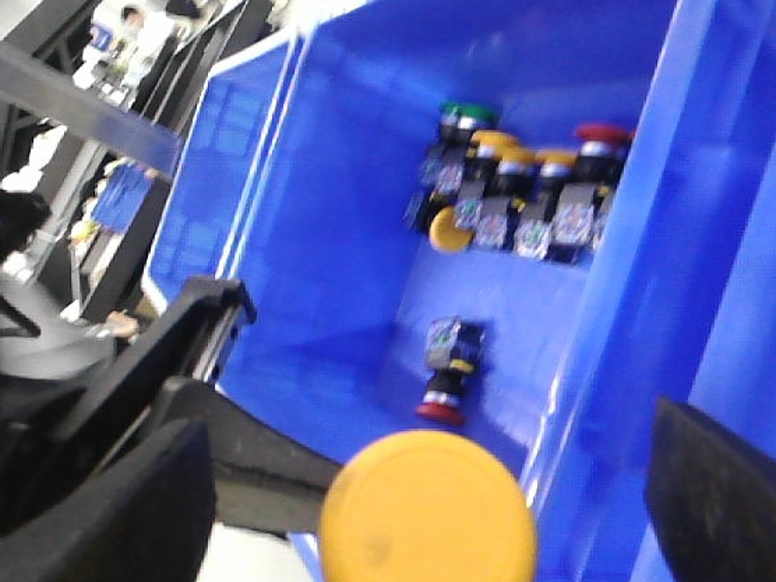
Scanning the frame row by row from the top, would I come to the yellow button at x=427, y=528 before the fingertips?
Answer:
No.
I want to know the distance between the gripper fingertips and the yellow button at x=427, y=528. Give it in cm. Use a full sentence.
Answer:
The gap from the gripper tips to the yellow button at x=427, y=528 is around 1.3 cm.
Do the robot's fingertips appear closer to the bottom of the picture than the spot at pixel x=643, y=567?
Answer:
No.
